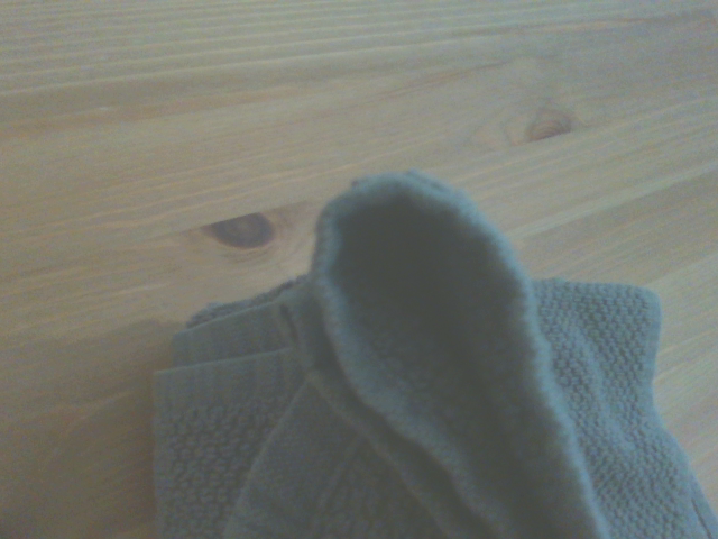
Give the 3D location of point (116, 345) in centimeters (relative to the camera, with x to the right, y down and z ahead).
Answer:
(-8.3, 2.3, 23.6)

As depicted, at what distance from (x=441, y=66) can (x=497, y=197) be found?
7.3 centimetres

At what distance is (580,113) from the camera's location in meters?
0.39

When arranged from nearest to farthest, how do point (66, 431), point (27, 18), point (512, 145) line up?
1. point (66, 431)
2. point (27, 18)
3. point (512, 145)

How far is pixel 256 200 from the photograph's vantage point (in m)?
0.28

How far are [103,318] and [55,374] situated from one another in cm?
2.4

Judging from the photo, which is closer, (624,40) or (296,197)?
(296,197)

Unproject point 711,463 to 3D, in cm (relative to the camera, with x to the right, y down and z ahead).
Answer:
(18.2, 9.5, 35.0)

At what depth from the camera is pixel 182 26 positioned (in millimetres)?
283

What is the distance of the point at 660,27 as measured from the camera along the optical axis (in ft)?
1.46

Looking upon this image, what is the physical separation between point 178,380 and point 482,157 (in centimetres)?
19.6

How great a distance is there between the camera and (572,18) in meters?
0.41

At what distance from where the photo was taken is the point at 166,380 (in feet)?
0.72

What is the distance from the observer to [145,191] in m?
0.26

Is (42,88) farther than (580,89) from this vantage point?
No

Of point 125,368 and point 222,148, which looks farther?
point 222,148

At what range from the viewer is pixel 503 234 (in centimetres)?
33.2

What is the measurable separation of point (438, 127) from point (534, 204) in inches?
2.53

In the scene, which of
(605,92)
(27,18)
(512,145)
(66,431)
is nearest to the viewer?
(66,431)

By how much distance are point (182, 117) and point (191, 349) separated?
0.329ft

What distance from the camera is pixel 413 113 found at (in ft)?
1.07

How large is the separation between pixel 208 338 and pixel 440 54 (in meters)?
0.20

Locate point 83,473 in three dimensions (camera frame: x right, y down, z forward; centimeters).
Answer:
(-8.7, 6.3, 22.0)
